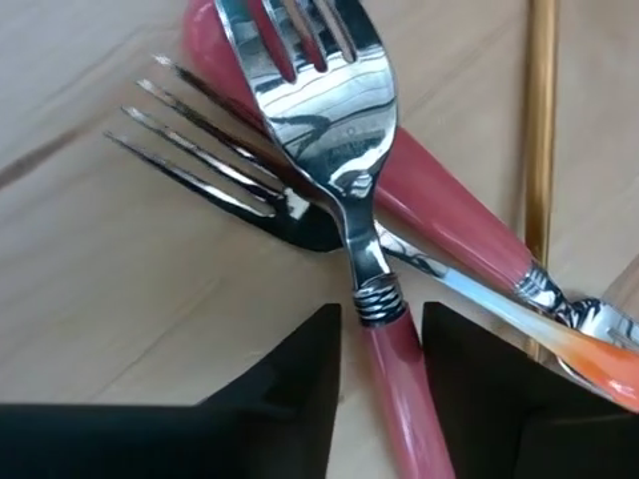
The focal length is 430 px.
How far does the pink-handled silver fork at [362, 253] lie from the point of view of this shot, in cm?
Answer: ~9.2 cm
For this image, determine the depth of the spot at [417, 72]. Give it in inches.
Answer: ~4.2 in
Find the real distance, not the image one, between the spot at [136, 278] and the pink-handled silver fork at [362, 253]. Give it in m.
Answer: ~0.050 m
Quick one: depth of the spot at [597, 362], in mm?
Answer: ~122 mm
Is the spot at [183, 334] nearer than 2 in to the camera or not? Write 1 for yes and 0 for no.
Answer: 0
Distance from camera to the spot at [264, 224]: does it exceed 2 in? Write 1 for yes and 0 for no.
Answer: 1
